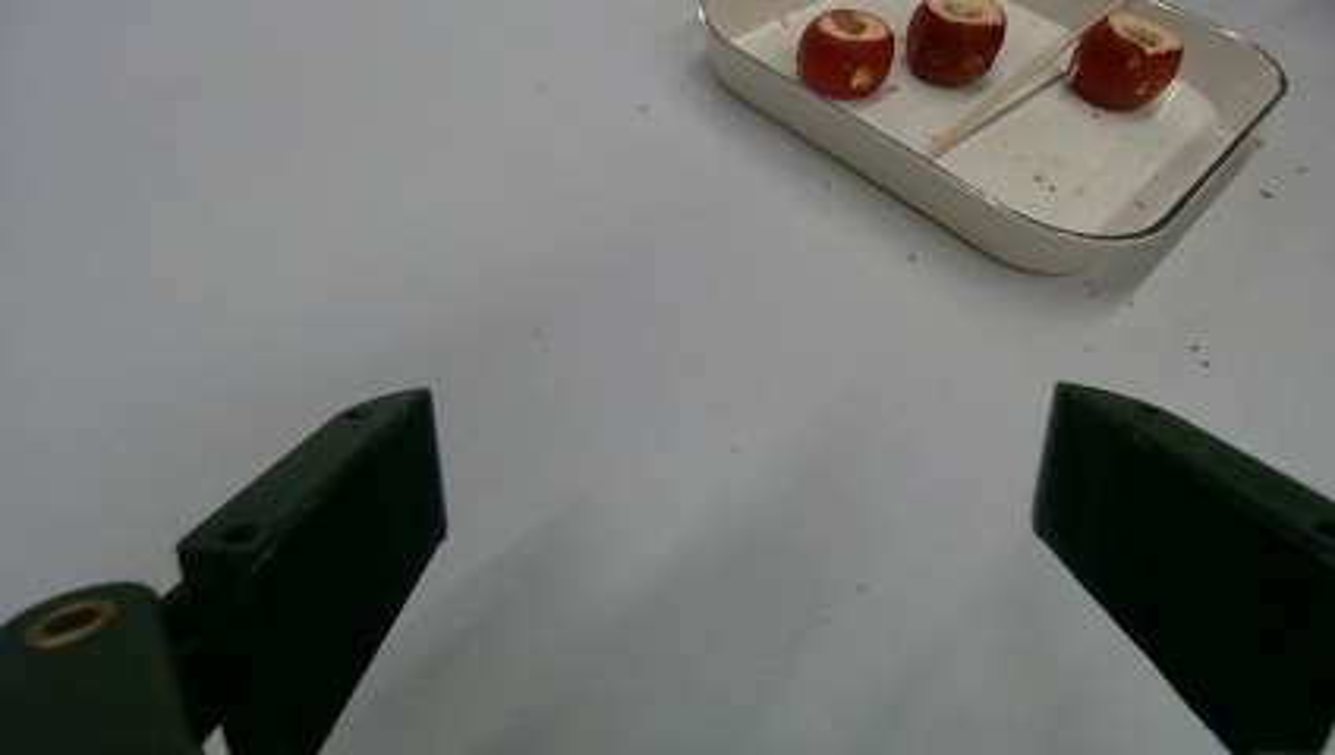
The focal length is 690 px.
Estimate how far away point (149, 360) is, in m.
0.142
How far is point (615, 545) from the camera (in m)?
0.126
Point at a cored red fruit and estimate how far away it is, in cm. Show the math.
Pixel: (845, 48)
Endpoints: (798, 55), (892, 55)
Size in pixels = 892 − 798 = 94 px
Actual size ≈ 2.8 cm
Distance from the camera = focal length × actual size ÷ size in pixels = 690 × 2.8 ÷ 94 = 20.6 cm
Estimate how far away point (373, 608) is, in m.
0.075
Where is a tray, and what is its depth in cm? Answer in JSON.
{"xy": [1078, 184], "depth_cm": 19.9}
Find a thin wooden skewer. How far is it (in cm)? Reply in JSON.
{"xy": [952, 133], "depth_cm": 20.8}
